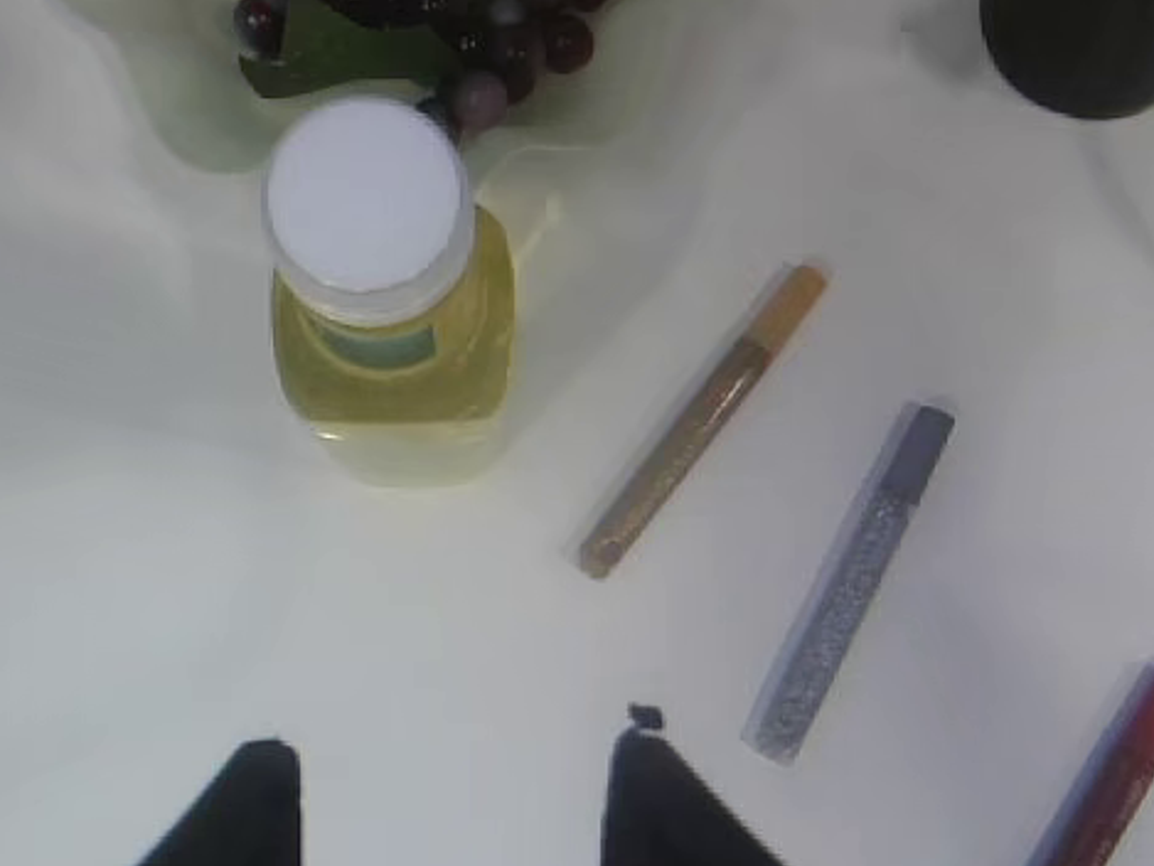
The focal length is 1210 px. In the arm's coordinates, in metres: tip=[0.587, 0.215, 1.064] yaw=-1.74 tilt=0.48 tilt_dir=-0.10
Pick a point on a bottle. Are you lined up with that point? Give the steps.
Bottle: pixel (382, 274)
Going straight down, the gripper lands at: (470, 693)
Error right in the picture ≈ -0.017 m
Error up in the picture ≈ 0.085 m
Picture right, in the arm's axes = (cos(yaw), sin(yaw)) = (cos(-1.74), sin(-1.74)) = (-0.168, -0.986)
Picture up, in the arm's axes = (-sin(yaw), cos(yaw)) = (0.986, -0.168)
Move = error right × picture right + error up × picture up = -0.017 × (-0.168, -0.986) + 0.085 × (0.986, -0.168) = (0.087, 0.002) m
Goal = tip + move = (0.587, 0.215) + (0.087, 0.002) = (0.674, 0.217) m
Distance to move = √(0.087² + 0.002²) = 0.087 m
Lined up (within 0.02 m)? 0.087 ≥ 0.02, so no
